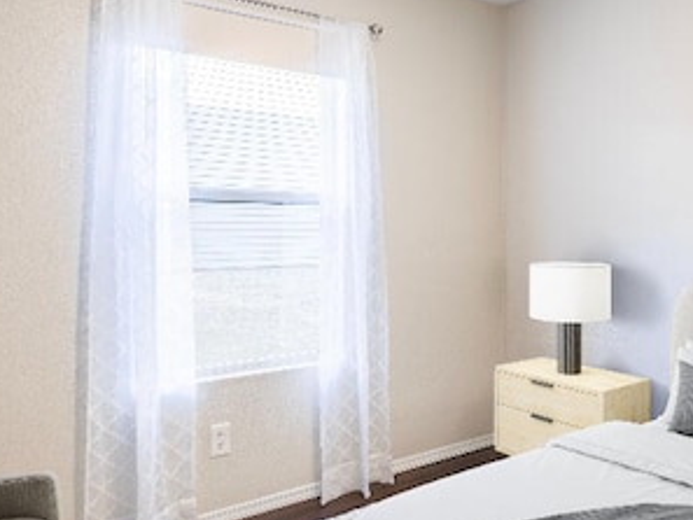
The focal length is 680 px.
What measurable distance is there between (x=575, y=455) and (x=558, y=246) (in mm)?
1721

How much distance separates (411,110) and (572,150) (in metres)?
0.94

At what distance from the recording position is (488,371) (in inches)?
165

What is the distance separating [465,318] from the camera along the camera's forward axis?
13.3 ft

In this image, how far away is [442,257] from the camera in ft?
12.9

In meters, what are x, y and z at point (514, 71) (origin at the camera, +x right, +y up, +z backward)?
(1.05, 1.17, -4.06)

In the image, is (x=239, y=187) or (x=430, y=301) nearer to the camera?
(x=239, y=187)

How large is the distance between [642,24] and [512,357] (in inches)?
82.5

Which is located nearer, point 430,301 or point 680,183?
point 680,183

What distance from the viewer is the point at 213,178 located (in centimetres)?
325

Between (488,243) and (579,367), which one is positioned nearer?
(579,367)

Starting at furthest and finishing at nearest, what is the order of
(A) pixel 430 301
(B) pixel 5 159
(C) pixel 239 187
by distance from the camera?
(A) pixel 430 301 → (C) pixel 239 187 → (B) pixel 5 159

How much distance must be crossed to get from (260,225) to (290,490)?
1.33 m

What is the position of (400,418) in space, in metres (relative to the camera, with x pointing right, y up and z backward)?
(0.32, -0.88, -3.84)

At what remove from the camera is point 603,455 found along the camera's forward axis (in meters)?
2.28

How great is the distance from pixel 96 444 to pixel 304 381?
0.97m

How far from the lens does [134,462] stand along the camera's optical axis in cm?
308

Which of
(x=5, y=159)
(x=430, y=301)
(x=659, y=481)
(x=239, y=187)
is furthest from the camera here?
(x=430, y=301)

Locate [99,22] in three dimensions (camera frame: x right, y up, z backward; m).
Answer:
(-0.99, 0.99, -2.95)

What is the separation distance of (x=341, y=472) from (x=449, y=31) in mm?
2528

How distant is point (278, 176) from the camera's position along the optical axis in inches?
134

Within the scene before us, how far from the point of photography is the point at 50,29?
2.87 meters

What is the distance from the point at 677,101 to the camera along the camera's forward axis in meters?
3.09
